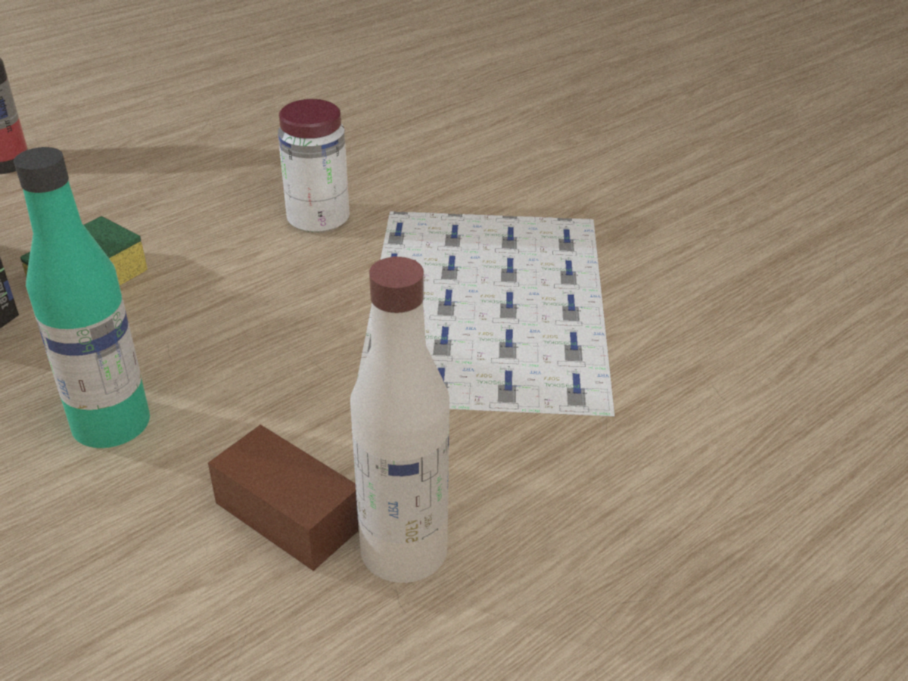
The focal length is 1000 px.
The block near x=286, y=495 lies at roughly 671 millimeters from the camera.
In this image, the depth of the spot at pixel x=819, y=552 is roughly 692 millimeters.
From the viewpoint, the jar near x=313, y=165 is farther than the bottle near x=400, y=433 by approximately 367 millimeters.
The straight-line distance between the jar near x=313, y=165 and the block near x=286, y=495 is 388 millimeters.
